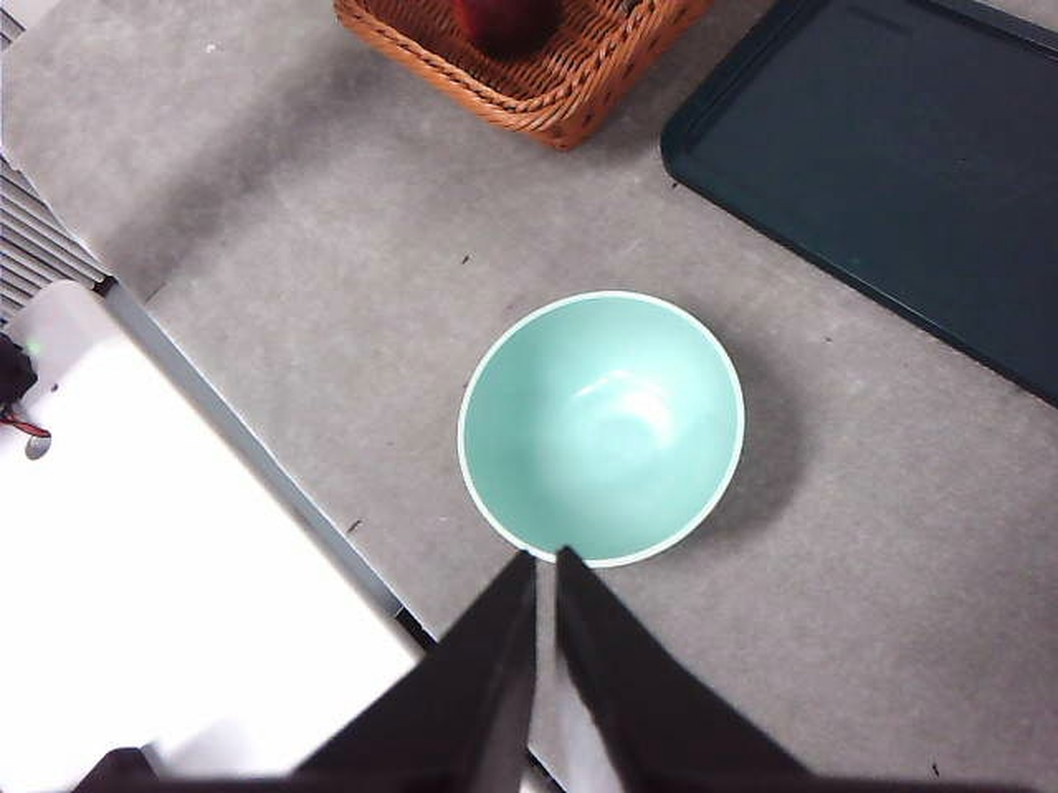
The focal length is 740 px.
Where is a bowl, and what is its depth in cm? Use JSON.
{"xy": [599, 427], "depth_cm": 36.0}
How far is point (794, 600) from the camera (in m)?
0.312
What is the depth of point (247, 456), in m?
0.415
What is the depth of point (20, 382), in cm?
47.3
